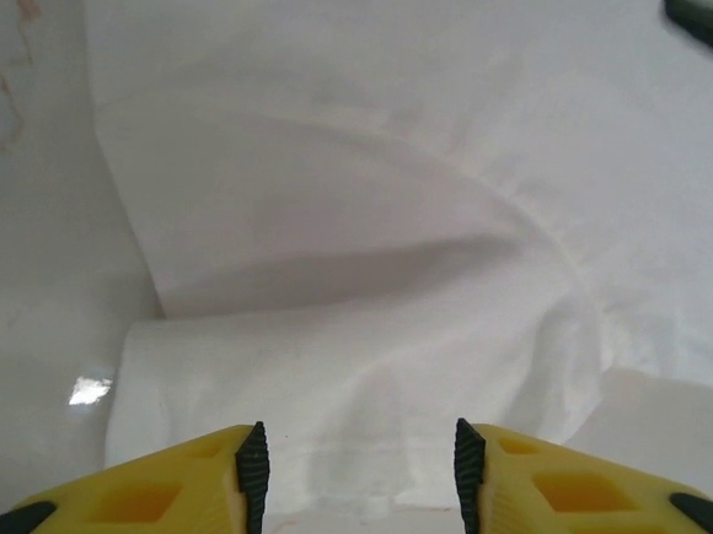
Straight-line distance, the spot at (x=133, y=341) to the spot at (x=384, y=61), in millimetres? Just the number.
132

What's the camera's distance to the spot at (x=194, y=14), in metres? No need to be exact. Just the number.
0.16

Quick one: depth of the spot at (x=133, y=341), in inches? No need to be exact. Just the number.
6

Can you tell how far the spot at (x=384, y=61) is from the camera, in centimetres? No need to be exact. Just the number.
17

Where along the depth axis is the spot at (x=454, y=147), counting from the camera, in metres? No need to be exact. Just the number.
0.18

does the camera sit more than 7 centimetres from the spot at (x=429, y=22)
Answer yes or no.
yes

